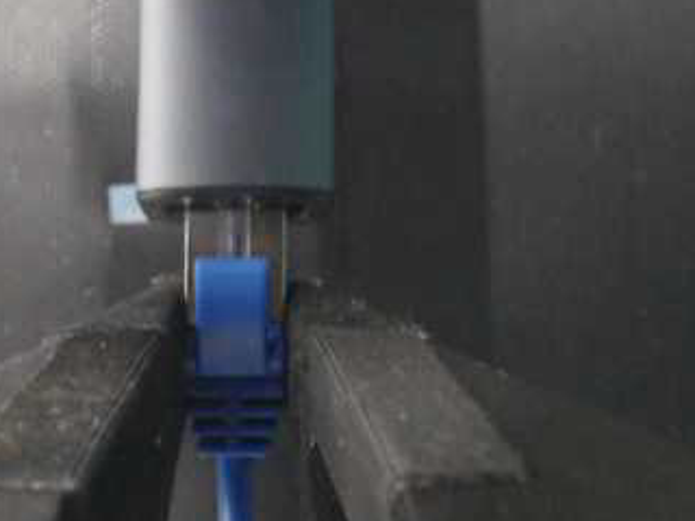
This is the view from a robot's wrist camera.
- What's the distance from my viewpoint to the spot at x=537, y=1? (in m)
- About 0.233 metres from the camera.
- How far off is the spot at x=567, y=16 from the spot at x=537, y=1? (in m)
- Estimated: 0.005 metres.
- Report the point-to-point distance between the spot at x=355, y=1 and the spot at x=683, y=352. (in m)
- The distance is about 0.077 metres.
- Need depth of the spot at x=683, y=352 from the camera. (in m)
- Approximately 0.224 metres.
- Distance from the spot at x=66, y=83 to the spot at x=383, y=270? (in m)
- Around 0.061 metres, point to point.
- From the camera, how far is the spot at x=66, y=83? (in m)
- Roughly 0.230 metres from the viewpoint.
